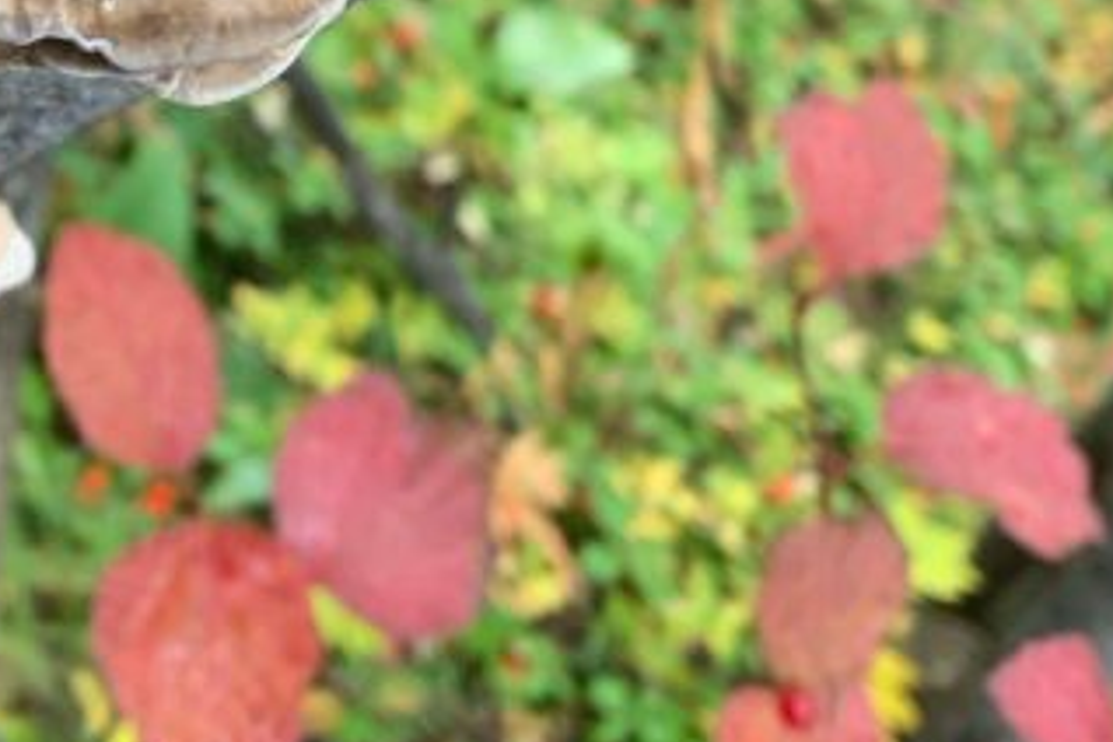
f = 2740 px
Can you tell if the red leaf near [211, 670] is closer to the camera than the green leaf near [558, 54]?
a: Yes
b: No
a
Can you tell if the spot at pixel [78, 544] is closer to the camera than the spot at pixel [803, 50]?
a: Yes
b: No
a
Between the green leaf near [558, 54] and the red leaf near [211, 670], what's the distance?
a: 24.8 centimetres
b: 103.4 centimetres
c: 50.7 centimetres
c
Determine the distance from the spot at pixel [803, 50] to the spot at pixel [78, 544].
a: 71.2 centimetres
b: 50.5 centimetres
b
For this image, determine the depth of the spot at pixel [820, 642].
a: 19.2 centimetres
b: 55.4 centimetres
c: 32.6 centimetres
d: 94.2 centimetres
b
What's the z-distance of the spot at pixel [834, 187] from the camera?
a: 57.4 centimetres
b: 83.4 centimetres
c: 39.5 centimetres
a
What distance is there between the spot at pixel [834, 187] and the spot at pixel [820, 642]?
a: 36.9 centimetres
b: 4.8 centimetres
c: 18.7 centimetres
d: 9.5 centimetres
d
